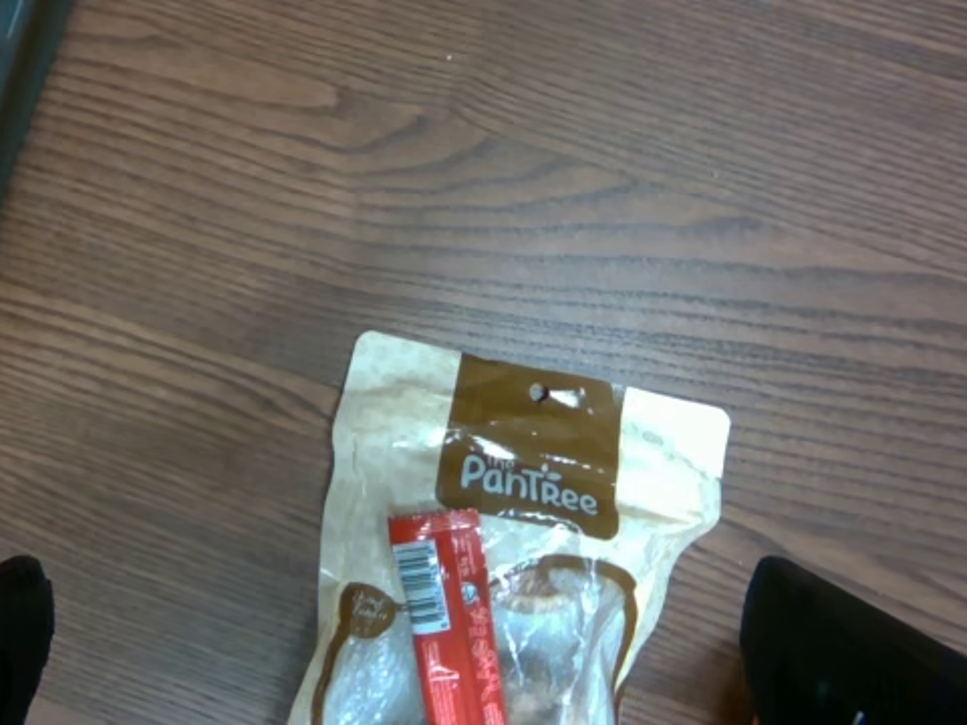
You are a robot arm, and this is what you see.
Prompt: Sideways adjustment for the snack pouch near (579, 460), in m?
Response: 0.076 m to the right.

